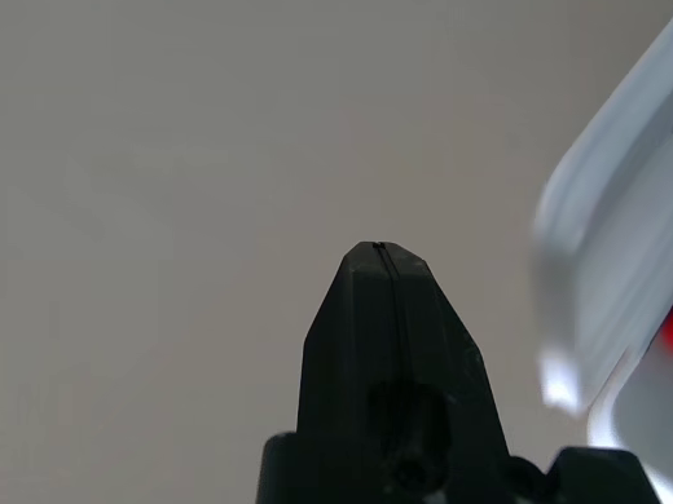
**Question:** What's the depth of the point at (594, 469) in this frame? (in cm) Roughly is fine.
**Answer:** 6 cm

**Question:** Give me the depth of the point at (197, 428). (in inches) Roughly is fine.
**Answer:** 7 in

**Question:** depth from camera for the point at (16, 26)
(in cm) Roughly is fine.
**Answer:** 34 cm

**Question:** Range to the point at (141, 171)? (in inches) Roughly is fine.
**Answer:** 9 in

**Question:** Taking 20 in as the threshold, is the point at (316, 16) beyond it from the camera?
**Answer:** no

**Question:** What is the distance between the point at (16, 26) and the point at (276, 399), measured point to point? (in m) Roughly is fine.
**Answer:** 0.32 m

